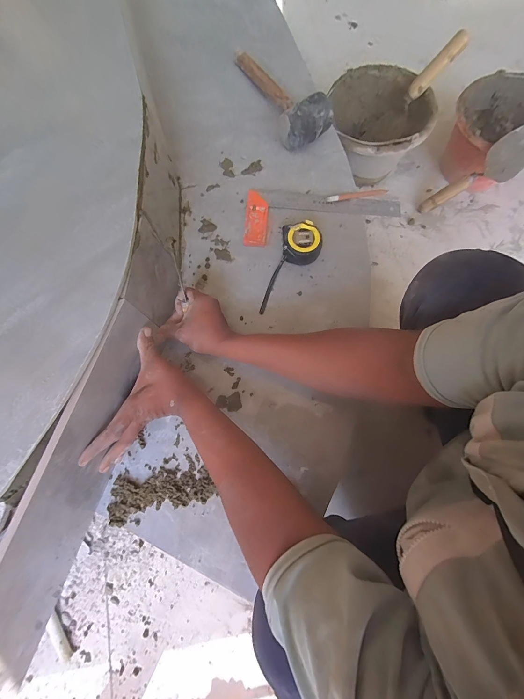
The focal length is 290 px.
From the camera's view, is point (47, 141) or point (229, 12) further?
point (229, 12)

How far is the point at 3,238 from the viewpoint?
1.167 ft

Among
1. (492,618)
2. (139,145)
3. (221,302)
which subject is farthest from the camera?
(221,302)

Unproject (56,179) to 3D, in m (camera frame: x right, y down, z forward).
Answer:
(-0.270, -0.224, 0.377)

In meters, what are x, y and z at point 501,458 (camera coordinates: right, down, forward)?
(0.171, 0.078, 0.205)

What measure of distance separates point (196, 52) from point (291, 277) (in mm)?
605

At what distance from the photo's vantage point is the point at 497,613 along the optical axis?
0.172 metres

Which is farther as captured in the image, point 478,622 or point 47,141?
point 47,141

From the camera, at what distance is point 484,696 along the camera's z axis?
14.8cm

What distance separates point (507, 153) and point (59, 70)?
0.869 meters

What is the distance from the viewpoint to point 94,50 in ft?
1.387

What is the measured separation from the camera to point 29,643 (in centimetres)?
56.0

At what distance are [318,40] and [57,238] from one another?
4.019 ft

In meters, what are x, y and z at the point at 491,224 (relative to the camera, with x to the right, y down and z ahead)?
(0.612, -0.332, 0.763)

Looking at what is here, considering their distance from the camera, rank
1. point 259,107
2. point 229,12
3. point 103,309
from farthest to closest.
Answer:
point 229,12 > point 259,107 > point 103,309

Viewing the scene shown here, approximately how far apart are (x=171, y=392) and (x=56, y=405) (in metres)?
0.131

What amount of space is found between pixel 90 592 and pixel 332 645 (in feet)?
2.022

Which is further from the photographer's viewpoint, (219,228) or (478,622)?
(219,228)

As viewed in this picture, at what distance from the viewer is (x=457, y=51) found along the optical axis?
593 mm

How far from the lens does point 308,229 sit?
50.9 cm

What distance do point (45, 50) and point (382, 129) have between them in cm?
74.1

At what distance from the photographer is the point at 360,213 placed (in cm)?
56.8

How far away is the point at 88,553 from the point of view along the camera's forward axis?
0.596 meters
